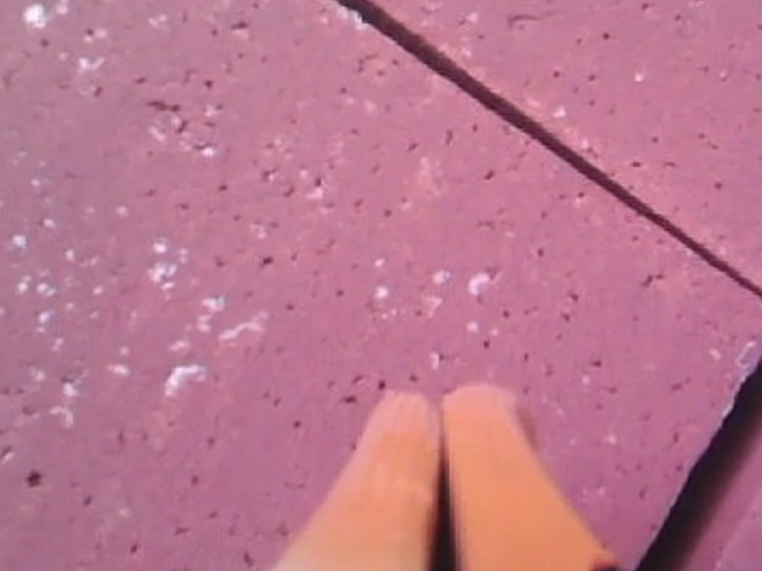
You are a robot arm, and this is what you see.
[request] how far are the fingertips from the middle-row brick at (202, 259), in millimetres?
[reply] 74 mm.
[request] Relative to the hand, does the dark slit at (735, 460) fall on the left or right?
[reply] Right.
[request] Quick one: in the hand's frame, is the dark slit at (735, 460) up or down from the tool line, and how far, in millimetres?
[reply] 38 mm down.
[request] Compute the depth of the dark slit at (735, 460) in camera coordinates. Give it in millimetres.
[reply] 186 mm.
